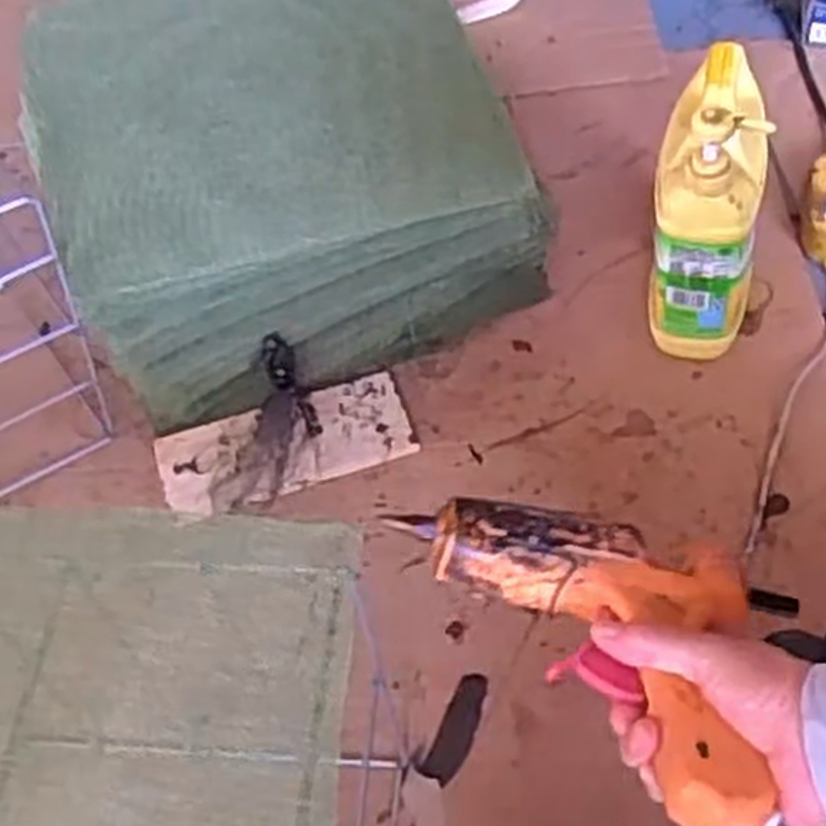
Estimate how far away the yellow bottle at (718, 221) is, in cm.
86.3
